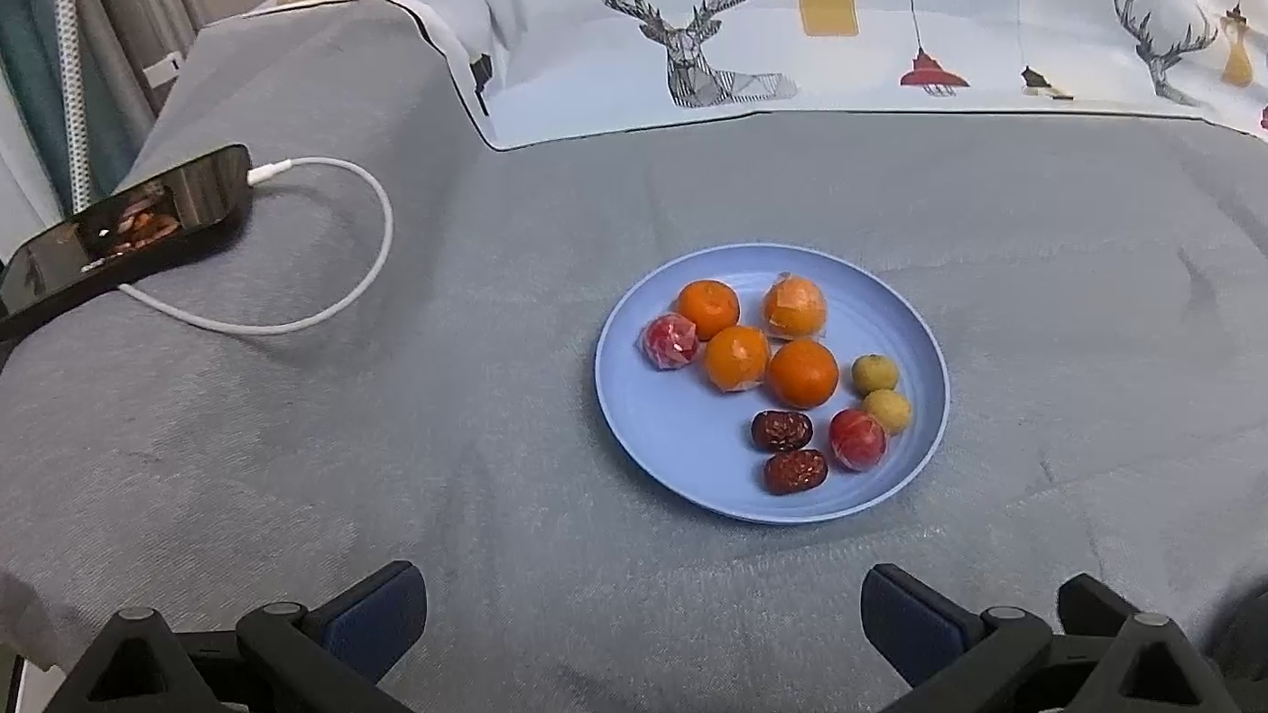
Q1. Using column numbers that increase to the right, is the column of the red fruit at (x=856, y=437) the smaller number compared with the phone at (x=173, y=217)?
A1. no

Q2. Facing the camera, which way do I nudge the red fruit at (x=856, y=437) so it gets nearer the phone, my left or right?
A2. right

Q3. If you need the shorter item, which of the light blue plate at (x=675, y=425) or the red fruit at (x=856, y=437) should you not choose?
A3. the light blue plate

